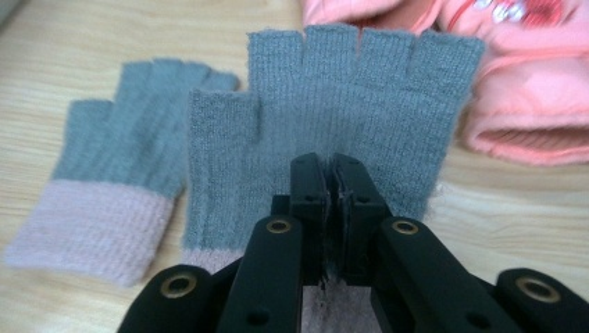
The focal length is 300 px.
* **camera-to-pink cuff at (342,311) distance (millimetres):** 78
* **the point at (317,64) camera range (millimetres):** 110
* **nearer of the point at (45,95) and the point at (403,139):** point at (403,139)
* **closer: the point at (47,171) or the point at (153,225):** point at (153,225)
* **nearer to lens (the point at (332,111) / the point at (149,208)):** point at (332,111)
* **the pink cuff at (342,311) distance from the point at (149,208) (millimetres):** 135
